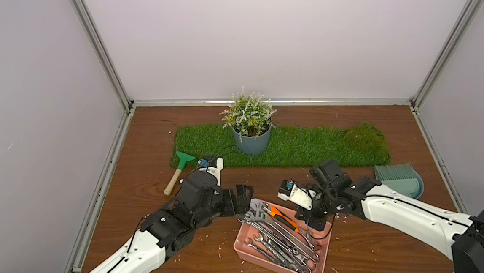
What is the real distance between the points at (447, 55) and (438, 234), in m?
0.803
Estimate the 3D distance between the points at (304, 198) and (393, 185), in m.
0.383
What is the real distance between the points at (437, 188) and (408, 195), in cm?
13.1
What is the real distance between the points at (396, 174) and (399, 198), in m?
0.488
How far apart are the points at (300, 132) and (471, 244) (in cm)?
71.3
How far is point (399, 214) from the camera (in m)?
0.541
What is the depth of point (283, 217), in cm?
85.3
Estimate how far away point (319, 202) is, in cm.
75.3
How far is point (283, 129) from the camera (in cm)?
112.3
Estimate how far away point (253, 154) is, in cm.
105.8
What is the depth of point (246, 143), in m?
0.985
